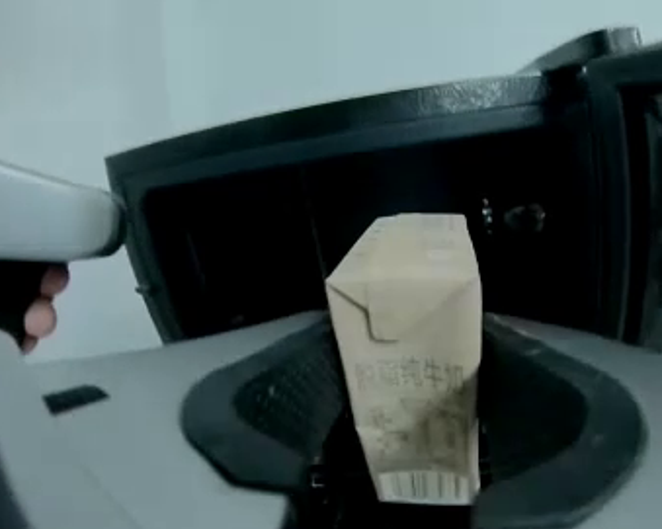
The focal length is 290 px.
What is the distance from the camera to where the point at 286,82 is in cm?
47.2

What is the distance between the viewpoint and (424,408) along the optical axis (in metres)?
0.088

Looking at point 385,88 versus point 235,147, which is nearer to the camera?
point 235,147

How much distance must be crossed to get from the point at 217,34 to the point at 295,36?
169 mm

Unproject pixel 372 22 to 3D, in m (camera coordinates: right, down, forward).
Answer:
(0.047, -0.400, 0.384)

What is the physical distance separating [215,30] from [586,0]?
719mm

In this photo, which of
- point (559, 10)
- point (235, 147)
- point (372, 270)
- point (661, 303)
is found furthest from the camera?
point (559, 10)

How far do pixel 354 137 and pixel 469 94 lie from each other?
73 mm

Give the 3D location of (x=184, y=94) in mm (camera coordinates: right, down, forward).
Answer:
(-304, -303, 510)

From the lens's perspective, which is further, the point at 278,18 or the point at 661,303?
the point at 278,18

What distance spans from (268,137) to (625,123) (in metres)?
0.198

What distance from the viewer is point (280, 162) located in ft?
0.586

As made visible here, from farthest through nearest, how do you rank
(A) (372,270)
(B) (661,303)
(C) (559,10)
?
(C) (559,10)
(B) (661,303)
(A) (372,270)

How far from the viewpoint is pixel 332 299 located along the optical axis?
0.082 meters

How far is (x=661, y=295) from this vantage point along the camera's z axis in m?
0.100

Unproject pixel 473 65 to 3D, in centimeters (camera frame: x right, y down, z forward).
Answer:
(22.5, -32.3, 36.8)

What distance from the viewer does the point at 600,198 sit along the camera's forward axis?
11.6cm

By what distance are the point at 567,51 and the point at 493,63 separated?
0.364m

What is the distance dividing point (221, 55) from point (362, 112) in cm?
50.4

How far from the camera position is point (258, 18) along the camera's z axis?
1.417 ft

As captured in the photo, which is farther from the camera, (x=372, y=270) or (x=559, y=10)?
(x=559, y=10)

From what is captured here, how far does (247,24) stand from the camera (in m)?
0.442

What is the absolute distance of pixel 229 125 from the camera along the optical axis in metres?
0.178
